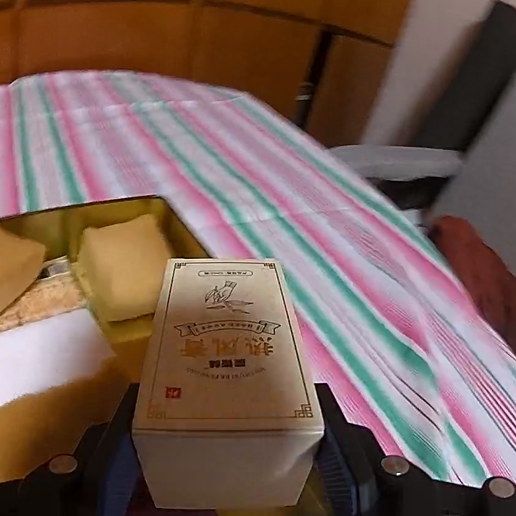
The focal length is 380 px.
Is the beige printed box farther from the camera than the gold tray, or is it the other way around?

The gold tray

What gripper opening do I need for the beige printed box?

5.1 cm

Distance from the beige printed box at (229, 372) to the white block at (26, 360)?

13.8 cm

